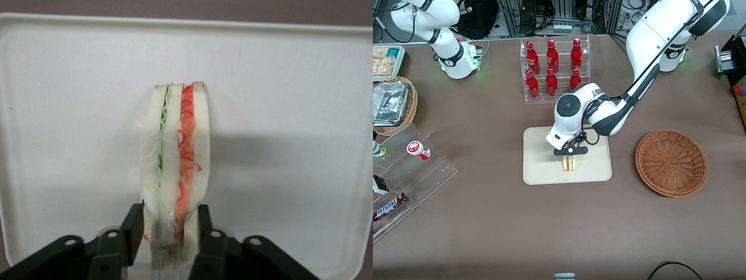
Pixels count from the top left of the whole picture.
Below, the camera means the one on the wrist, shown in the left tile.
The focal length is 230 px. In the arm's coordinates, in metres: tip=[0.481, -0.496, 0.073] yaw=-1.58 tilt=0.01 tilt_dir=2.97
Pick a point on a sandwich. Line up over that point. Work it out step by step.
Sandwich: at (175, 169)
Where the gripper would land: (171, 215)
Error right in the picture ≈ 0.004 m
Error up in the picture ≈ 0.035 m
Picture right, in the arm's axes = (cos(yaw), sin(yaw)) = (cos(-1.58), sin(-1.58)) = (-0.009, -1.000)
Picture up, in the arm's axes = (-sin(yaw), cos(yaw)) = (1.000, -0.009)
Move = error right × picture right + error up × picture up = 0.004 × (-0.009, -1.000) + 0.035 × (1.000, -0.009) = (0.035, -0.004) m
Goal = tip + move = (0.481, -0.496) + (0.035, -0.004) = (0.516, -0.500) m
Length of the move = √(0.035² + (-0.004)²) = 0.035 m
Lined up to begin with (within 0.02 m)? 0.035 ≥ 0.02, so no
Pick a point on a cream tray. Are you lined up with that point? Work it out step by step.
Cream tray: at (303, 117)
Where the gripper would land: (171, 215)
Error right in the picture ≈ 0.126 m
Error up in the picture ≈ 0.065 m
Picture right, in the arm's axes = (cos(yaw), sin(yaw)) = (cos(-1.58), sin(-1.58)) = (-0.009, -1.000)
Picture up, in the arm's axes = (-sin(yaw), cos(yaw)) = (1.000, -0.009)
Move = error right × picture right + error up × picture up = 0.126 × (-0.009, -1.000) + 0.065 × (1.000, -0.009) = (0.064, -0.127) m
Goal = tip + move = (0.481, -0.496) + (0.064, -0.127) = (0.545, -0.623) m
Length of the move = √(0.064² + (-0.127)²) = 0.142 m
Lined up (within 0.02 m)? 0.142 ≥ 0.02, so no
